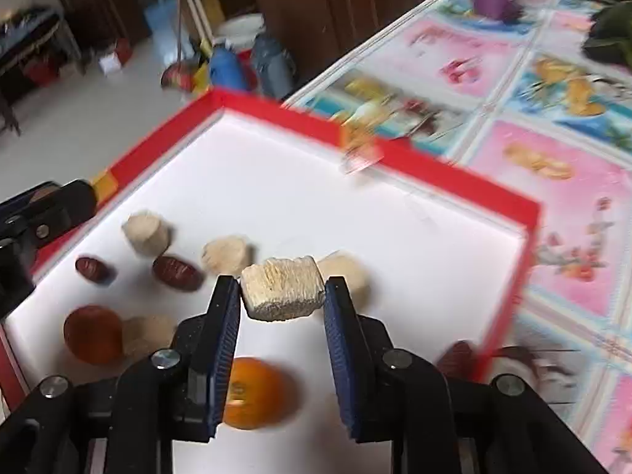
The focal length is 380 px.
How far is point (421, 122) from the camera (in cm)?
28.0
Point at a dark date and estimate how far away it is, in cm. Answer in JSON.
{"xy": [458, 357], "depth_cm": 13.6}
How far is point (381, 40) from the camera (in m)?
0.368
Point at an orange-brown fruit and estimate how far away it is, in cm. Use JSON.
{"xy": [93, 334], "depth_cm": 16.4}
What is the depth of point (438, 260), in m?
0.187
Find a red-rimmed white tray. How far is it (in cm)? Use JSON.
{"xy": [471, 185], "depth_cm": 19.3}
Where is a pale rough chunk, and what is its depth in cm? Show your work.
Position in the image: (283, 293)
Edge pixels: (243, 296), (323, 280)
Size in pixels = √((323 - 243)² + (296 - 280)²) = 82 px
Actual size ≈ 2.6 cm
Depth = focal length · actual size / size in pixels = 380 · 2.6 / 82 = 12.0 cm
